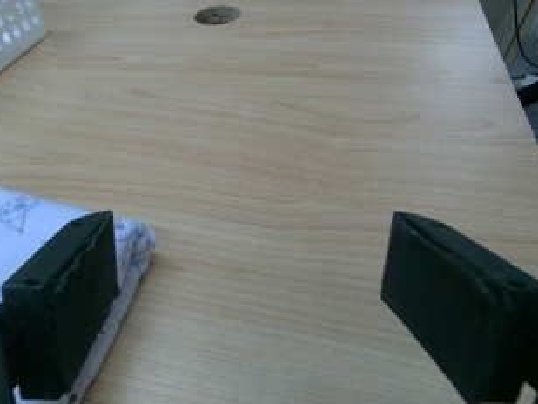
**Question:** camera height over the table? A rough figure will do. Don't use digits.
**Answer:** fifteen centimetres

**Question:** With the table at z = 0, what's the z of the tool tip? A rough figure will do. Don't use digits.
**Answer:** seven centimetres

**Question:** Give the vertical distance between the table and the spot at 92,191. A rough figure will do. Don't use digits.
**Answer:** zero centimetres

